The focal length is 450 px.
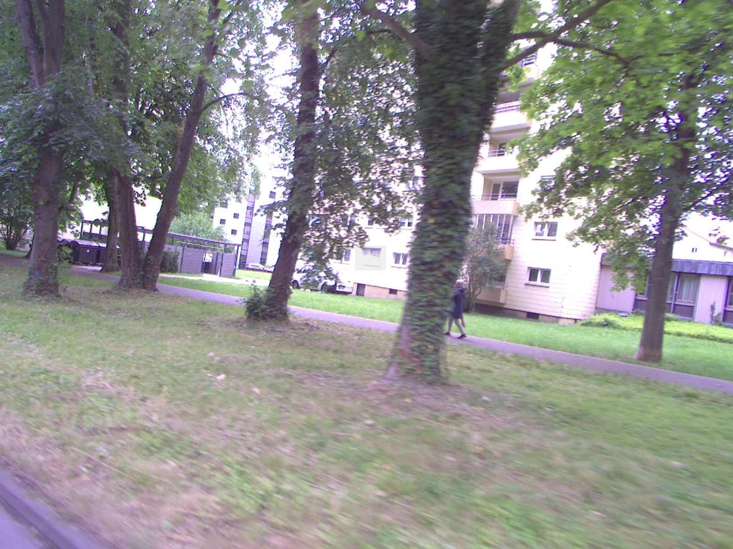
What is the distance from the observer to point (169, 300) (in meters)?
14.4

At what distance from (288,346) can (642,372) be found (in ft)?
27.6

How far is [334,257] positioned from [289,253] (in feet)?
8.91

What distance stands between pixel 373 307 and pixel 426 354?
16494mm

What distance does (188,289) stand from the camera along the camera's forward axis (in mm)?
20703

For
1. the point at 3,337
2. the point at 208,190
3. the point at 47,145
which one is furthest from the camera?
the point at 208,190

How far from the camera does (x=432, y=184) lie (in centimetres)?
521

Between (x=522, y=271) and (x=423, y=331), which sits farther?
(x=522, y=271)

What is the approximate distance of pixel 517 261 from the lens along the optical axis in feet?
88.4

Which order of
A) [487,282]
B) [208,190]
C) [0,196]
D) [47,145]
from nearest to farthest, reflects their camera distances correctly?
[47,145] → [0,196] → [208,190] → [487,282]

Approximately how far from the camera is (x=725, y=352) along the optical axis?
17093 millimetres

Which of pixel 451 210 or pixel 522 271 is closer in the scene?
pixel 451 210

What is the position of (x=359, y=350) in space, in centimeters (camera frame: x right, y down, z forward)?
(-14, 155, 957)

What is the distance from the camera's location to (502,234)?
27070 millimetres

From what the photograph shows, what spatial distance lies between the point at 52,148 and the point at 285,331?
637 centimetres

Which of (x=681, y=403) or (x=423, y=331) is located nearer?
(x=423, y=331)

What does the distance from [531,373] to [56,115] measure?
11.1 metres

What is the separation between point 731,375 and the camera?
12.2 m

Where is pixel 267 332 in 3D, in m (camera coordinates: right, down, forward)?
(-2.26, 1.30, 10.43)

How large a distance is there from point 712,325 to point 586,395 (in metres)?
22.0

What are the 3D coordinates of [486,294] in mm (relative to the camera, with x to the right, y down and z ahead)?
(7332, 1211, 27361)

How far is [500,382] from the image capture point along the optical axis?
7.79 m

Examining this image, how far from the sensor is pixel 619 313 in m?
27.2
